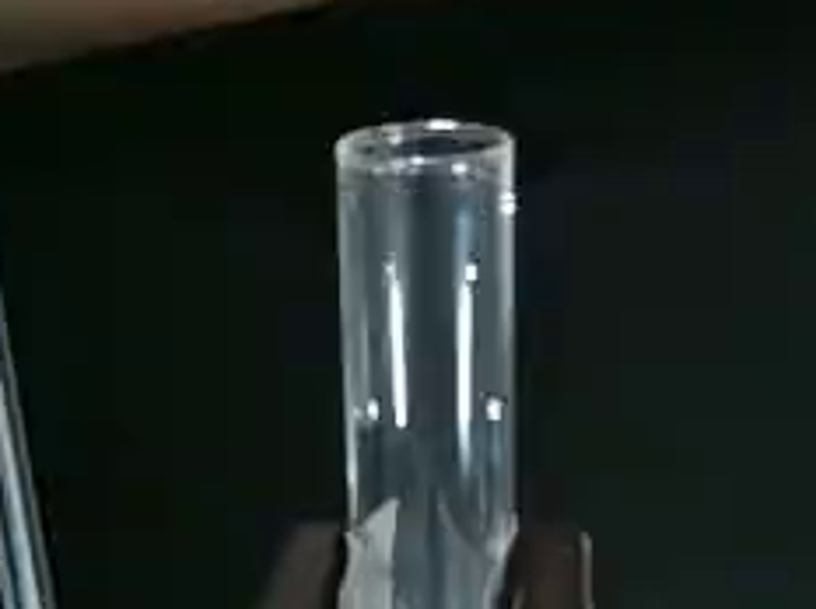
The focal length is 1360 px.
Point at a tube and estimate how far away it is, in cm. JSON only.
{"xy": [425, 190], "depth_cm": 13.9}
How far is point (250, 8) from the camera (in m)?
1.377
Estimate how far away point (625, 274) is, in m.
1.391
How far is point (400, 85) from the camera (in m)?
1.430
